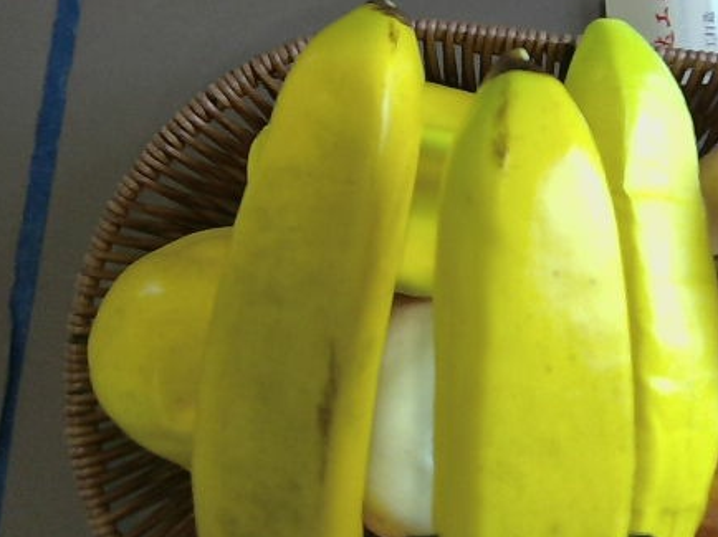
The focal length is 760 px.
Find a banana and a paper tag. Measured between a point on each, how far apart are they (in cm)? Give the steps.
Banana: pixel (293, 351), depth: about 17.5 cm
Paper tag: pixel (712, 9), depth: about 27.7 cm
Gap across the image: about 16.3 cm
Depth gap = 27.7 - 17.5 = 10.2 cm
Straight-line distance = sqrt(gap across the image^2 + depth gap^2) = sqrt(16.3^2 + 10.2^2) = 19.2 cm
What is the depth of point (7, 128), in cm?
29.7
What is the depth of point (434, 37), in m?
0.247
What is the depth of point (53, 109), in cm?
29.6
